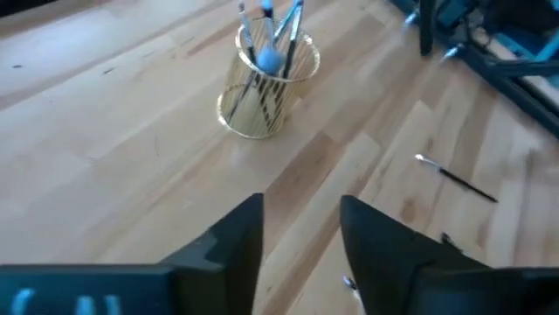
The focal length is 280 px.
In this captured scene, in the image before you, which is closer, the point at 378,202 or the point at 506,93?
the point at 378,202

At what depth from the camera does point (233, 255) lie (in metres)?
0.060

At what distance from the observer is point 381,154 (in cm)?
38.9

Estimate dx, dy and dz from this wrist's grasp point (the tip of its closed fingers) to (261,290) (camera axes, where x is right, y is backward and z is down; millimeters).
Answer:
(-29, -154, 102)

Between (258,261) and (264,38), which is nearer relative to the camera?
(258,261)

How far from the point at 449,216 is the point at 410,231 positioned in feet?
1.203

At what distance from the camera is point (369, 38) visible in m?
0.497

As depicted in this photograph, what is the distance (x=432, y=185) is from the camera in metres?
0.395

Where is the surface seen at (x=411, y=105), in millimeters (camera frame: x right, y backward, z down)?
(211, -457, -89)

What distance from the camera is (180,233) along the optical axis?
0.261 metres

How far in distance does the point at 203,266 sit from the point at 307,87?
36.4cm

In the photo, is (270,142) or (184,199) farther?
(270,142)

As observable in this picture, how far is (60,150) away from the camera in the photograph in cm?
25.5

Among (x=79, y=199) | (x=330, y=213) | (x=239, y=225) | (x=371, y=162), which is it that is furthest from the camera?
(x=371, y=162)

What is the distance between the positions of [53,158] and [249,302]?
261 millimetres

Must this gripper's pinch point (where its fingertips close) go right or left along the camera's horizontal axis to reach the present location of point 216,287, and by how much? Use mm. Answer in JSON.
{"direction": "left", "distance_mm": 21}

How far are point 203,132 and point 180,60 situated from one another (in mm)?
102

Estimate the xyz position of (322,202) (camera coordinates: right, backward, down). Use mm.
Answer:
(47, -325, 48)

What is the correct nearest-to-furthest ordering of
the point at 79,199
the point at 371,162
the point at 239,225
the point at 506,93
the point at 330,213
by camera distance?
1. the point at 239,225
2. the point at 79,199
3. the point at 330,213
4. the point at 371,162
5. the point at 506,93

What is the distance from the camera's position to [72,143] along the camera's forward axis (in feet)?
0.857

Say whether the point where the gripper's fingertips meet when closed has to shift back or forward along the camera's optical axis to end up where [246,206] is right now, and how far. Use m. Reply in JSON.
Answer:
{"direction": "back", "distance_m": 0.019}

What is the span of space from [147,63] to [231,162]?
15.3cm

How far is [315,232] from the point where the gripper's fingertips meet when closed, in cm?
20.7

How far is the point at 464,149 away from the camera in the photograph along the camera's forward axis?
45.6cm

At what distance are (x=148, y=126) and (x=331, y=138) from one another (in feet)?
0.714

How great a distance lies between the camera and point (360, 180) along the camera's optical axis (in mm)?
357

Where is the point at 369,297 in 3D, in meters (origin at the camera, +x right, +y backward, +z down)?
(0.025, -0.081, 0.039)
